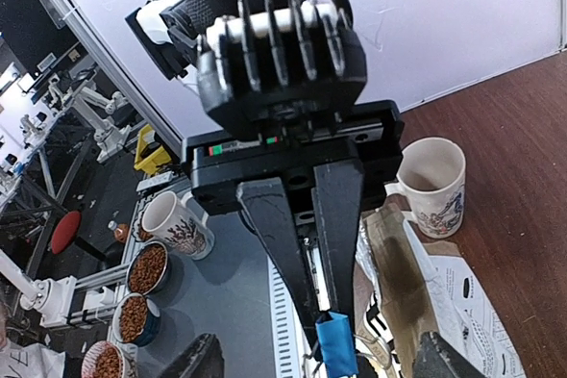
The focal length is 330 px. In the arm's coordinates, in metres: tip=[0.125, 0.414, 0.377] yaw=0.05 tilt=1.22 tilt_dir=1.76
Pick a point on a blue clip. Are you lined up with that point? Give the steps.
Blue clip: pixel (336, 340)
Where the gripper would land, going straight down: (342, 364)
Gap right in the image: about -0.001 m
Gap up in the image: about 0.009 m
Image right, in the arm's axes = (cos(yaw), sin(yaw)) = (cos(0.05), sin(0.05)) = (0.999, 0.050)
Image up, in the arm's axes = (-sin(yaw), cos(yaw)) = (-0.050, 0.999)
Move = gap right * image right + gap up * image up = -0.001 * (0.999, 0.050) + 0.009 * (-0.050, 0.999) = (-0.001, 0.009) m
Goal = tip + move = (0.125, 0.414) + (-0.001, 0.009) = (0.124, 0.423) m
Distance to move = sqrt((-0.001)^2 + 0.009^2) = 0.009 m
Lined up (within 0.02 m)? 0.009 < 0.02, so yes
